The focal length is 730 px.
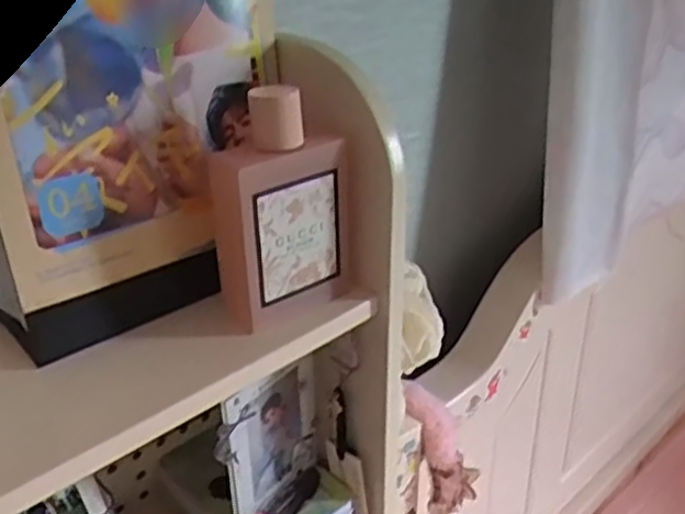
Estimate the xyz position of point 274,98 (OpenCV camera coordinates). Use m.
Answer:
(-0.034, -0.079, 0.365)

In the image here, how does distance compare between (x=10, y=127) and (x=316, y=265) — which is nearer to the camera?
(x=10, y=127)

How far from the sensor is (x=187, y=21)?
37.5 centimetres

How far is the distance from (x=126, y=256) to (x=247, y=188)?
0.081 m

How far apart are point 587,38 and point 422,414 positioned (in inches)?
14.77

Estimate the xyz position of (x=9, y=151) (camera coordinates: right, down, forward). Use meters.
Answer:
(-0.155, -0.049, 0.339)

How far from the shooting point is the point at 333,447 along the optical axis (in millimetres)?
513

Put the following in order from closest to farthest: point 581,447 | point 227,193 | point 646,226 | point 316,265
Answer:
point 227,193 → point 316,265 → point 646,226 → point 581,447

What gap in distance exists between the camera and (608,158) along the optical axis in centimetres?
77.6

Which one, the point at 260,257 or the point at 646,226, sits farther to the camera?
the point at 646,226

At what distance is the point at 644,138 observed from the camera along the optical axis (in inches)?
30.30

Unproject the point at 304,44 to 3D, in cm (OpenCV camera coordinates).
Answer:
(-2.1, -11.9, 41.0)

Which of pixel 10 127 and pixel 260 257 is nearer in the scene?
pixel 10 127

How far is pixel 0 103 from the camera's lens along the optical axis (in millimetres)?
331

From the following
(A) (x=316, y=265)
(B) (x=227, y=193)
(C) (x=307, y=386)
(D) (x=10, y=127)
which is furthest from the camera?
(C) (x=307, y=386)

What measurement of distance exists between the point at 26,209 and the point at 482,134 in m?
0.552

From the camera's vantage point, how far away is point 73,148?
35.6cm

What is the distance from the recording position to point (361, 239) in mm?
425

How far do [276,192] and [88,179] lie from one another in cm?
9.3

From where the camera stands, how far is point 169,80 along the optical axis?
37.9cm

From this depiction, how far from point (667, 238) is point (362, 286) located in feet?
2.162

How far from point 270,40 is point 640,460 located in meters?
1.012

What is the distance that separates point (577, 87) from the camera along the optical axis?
0.709 meters
